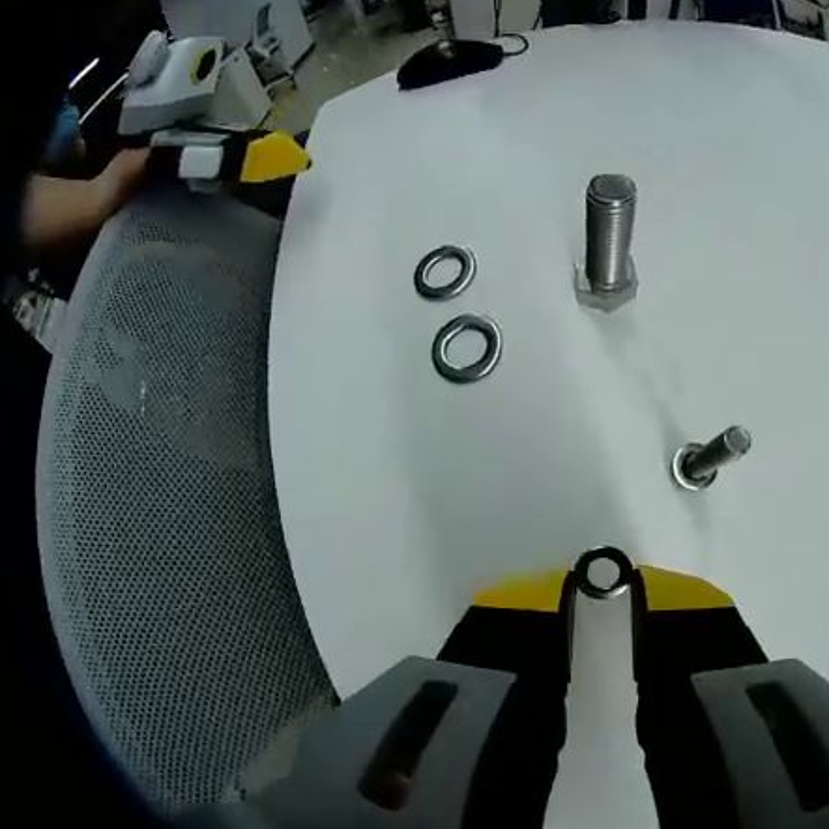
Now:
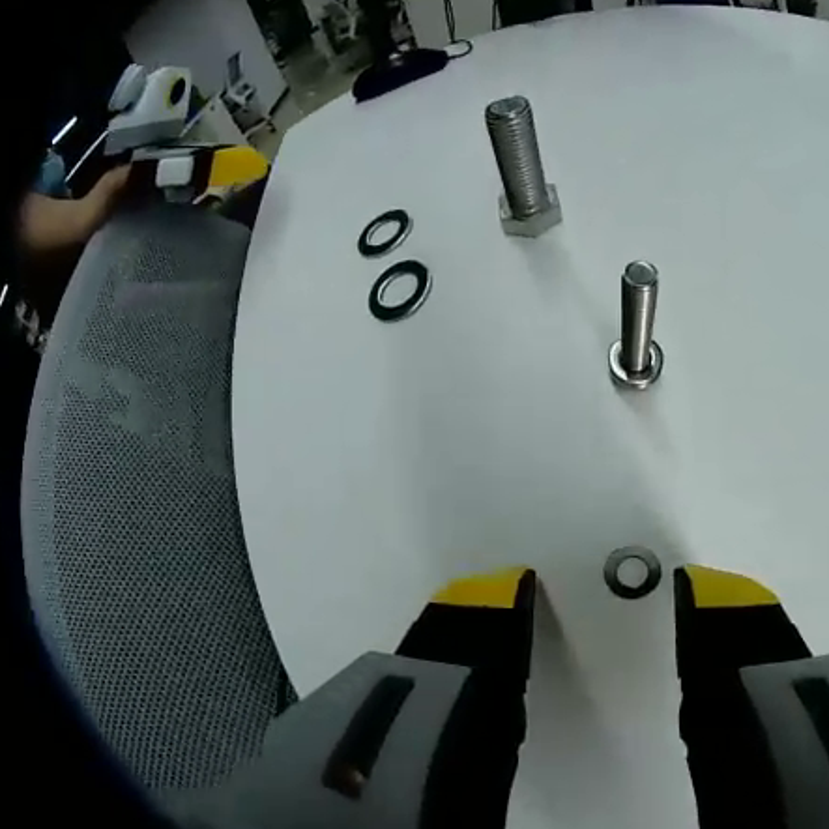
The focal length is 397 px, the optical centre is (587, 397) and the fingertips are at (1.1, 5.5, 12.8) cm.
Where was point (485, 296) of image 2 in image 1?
[558, 370]
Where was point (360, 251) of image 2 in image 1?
[415, 288]
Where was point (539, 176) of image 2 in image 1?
[624, 257]
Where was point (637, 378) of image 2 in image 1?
[694, 483]
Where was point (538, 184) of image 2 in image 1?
[621, 264]
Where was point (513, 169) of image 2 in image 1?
[602, 249]
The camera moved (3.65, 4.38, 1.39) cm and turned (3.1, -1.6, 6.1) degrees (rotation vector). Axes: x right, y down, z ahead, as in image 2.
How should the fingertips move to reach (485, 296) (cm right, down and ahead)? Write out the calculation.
In image 1: (558, 370)
Lens distortion: small
With the camera's turn undone = (558, 370) rotated by (-3.1, 1.6, -6.1) degrees = (568, 394)
Disparity in y = 394 − 296 = 98 px
Pixels from centre = 394 − 397 = -3 px
Depth = (focal length × move down − pixels from centre × move ahead) ÷ disparity = (397 × 4.38 − (-3) × 1.39) ÷ 98 = (1738.86 − (-4.17)) ÷ 98 = 1743.03 ÷ 98 = 17.8 cm
Right of the camera ≈ -4.8 cm
Down from the camera ≈ -4.7 cm
Offset = (right, down, depth) − fingertips = (-4.8, -4.7, 17.8) − (1.1, 5.5, 12.8) = (-5.9, -10.2, 5.0) cm
Between the fingers? no
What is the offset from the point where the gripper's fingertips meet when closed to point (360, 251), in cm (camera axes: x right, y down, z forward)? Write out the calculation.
In image 1: (415, 288)
Lens distortion: too large to triangulate
Estimated depth ≈ 19.0 cm
Right of the camera ≈ -13.1 cm
Down from the camera ≈ -8.4 cm
Offset = (right, down, depth) − fingertips = (-13.1, -8.4, 19.0) − (1.1, 5.5, 12.8) = (-14.2, -13.9, 6.2) cm
Between the fingers? no
